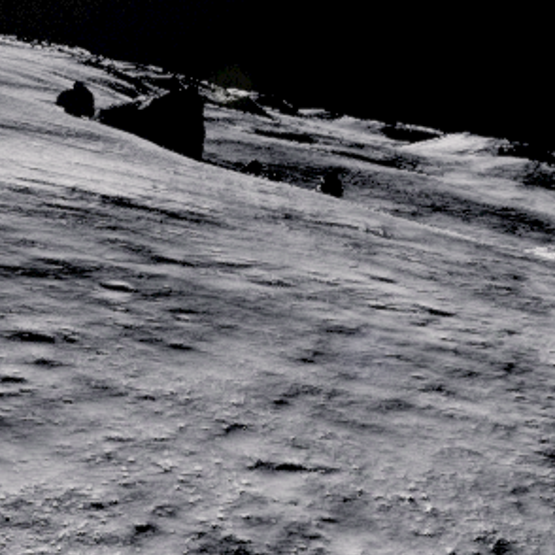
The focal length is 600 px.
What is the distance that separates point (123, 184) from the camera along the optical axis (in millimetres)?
27637

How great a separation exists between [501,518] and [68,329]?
8.09m

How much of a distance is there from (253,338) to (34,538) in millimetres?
7246

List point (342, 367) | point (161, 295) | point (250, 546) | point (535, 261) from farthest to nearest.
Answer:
1. point (535, 261)
2. point (161, 295)
3. point (342, 367)
4. point (250, 546)

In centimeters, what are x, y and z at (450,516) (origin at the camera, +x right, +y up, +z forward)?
(246, -332, 902)

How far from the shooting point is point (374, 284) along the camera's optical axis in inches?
825

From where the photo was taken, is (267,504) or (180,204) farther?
(180,204)

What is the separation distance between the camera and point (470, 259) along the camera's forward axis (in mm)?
29505

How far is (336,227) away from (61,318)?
63.0ft

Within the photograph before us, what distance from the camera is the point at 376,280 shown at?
21.5m

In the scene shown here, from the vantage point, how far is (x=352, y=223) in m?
31.7

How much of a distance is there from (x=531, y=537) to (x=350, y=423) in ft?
10.6

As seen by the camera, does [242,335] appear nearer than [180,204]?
Yes

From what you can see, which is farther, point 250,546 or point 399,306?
point 399,306

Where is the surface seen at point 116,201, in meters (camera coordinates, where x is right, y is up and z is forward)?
(-6.37, 3.14, 23.82)

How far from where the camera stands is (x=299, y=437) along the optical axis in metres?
10.1

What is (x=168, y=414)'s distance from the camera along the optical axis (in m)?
9.81

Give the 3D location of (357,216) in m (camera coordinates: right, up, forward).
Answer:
(4.65, 3.70, 34.62)

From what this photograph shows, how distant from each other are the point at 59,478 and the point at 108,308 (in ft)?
19.1

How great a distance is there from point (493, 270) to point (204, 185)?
607 inches

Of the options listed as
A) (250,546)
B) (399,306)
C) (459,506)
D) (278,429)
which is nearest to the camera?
(250,546)

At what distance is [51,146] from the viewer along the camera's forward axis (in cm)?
3338

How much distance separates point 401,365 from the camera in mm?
14231
